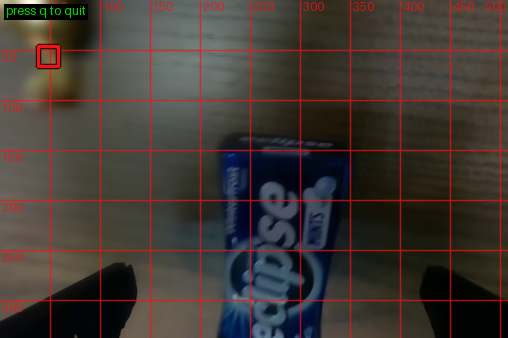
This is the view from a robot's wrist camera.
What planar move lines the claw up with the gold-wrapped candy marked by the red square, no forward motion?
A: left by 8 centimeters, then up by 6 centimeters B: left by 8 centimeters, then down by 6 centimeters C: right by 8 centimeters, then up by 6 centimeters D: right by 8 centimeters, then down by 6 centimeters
A: left by 8 centimeters, then up by 6 centimeters
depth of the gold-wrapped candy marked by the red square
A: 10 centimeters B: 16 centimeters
A: 10 centimeters
